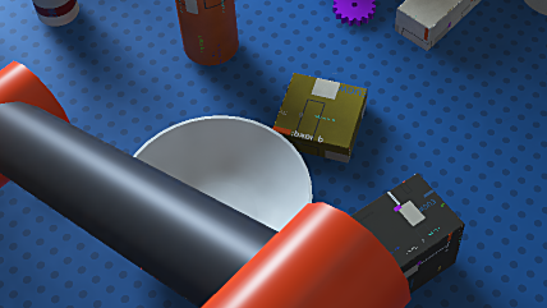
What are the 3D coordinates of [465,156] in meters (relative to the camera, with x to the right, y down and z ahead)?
(0.198, 0.003, 0.950)

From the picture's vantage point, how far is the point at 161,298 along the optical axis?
879mm

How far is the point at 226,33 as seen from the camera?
0.990 m

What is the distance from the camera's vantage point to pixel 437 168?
37.16 inches

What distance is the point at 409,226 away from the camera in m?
0.822

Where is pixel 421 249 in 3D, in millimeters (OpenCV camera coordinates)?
(128, 83, 810)

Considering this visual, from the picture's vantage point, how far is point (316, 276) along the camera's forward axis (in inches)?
16.31

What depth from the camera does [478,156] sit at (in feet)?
3.115

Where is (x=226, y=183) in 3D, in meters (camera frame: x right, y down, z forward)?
(-0.046, 0.029, 0.940)

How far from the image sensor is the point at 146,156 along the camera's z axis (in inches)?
36.36

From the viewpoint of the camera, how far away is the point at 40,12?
105.4cm

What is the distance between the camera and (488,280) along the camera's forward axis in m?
0.874
